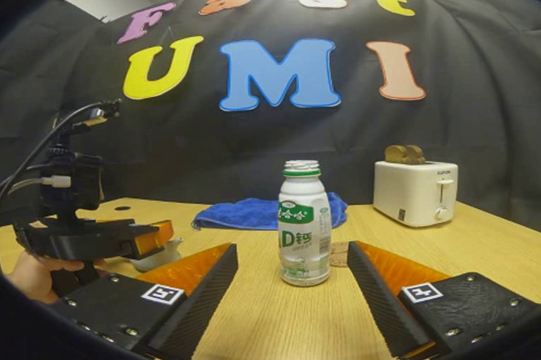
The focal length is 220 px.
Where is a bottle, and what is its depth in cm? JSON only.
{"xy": [304, 226], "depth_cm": 22.7}
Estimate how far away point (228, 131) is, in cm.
61.5
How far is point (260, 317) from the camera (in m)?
0.178
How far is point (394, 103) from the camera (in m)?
0.571
